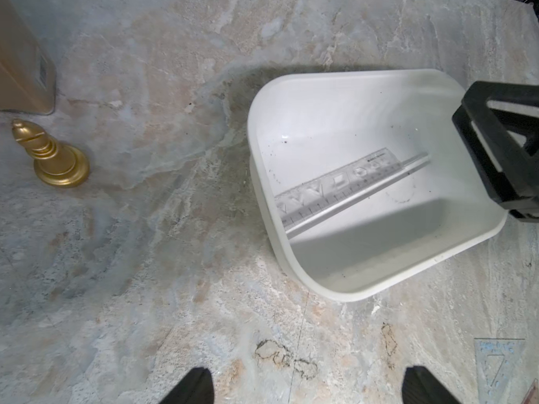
The sideways and vertical offset from the gripper's axis to the white storage box at pixel 322,120 is 14 mm right and 61 mm up.
In the gripper's forward direction, the gap from the tips to the white storage box at pixel 322,120 measures 218 mm.
